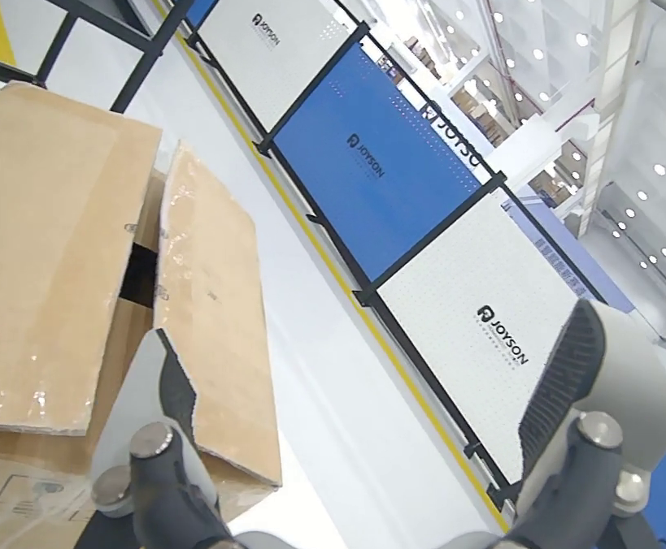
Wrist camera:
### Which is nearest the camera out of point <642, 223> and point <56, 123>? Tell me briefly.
I'd say point <56, 123>.

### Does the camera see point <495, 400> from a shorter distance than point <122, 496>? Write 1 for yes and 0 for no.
0

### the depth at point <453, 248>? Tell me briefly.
Roughly 2.15 m.

